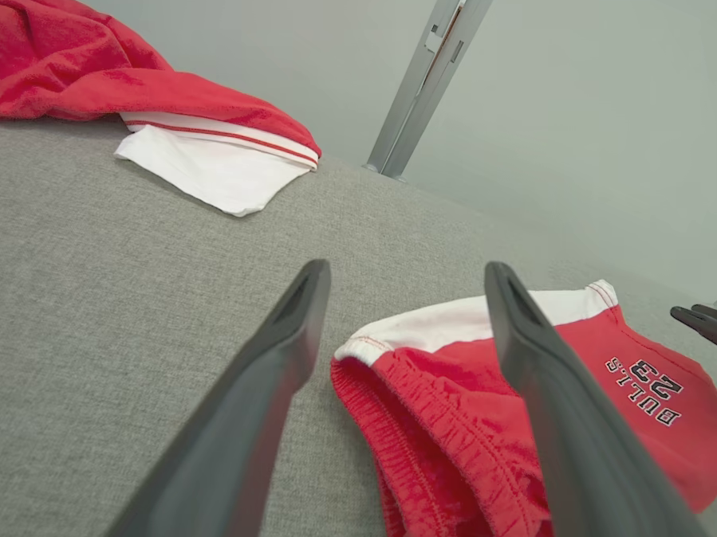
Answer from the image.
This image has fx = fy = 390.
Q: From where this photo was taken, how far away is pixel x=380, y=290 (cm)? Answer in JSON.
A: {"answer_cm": 27.3}
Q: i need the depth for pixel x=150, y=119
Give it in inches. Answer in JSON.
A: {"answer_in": 12.0}
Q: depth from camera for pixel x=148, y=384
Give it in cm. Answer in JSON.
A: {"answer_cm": 18.0}
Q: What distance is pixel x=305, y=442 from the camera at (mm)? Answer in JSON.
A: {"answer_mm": 185}
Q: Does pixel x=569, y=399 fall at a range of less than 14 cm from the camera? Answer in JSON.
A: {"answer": true}
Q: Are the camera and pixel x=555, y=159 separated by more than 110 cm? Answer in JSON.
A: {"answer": false}
